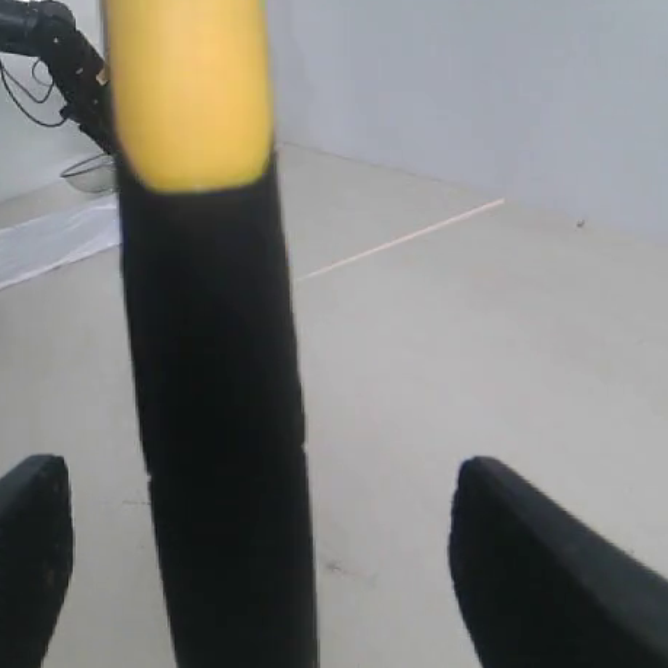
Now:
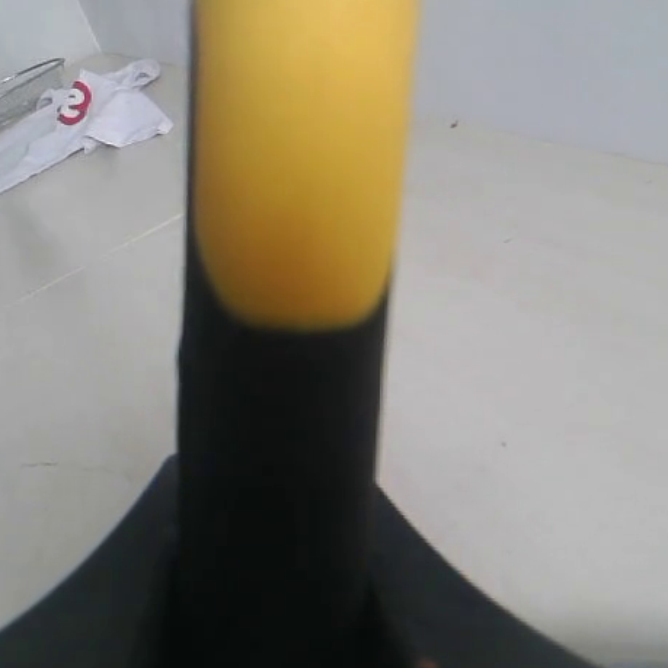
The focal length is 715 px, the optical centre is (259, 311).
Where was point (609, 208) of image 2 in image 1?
out of view
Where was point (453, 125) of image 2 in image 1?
[579, 225]
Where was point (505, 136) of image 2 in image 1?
[636, 240]
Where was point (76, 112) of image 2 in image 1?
hidden
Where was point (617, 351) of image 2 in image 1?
out of view
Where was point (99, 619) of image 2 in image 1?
on the gripper
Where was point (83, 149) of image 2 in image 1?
hidden
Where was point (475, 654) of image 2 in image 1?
on the gripper
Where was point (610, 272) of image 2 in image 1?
out of view
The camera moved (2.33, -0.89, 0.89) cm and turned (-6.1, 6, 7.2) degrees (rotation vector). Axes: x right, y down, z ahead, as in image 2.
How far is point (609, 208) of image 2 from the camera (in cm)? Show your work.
Match in image 1: out of view, so can't triangulate
Depth by eye ≈ 40.5 cm
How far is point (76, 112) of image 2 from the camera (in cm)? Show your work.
Match in image 1: hidden, so can't triangulate
Depth by eye ≈ 93.9 cm
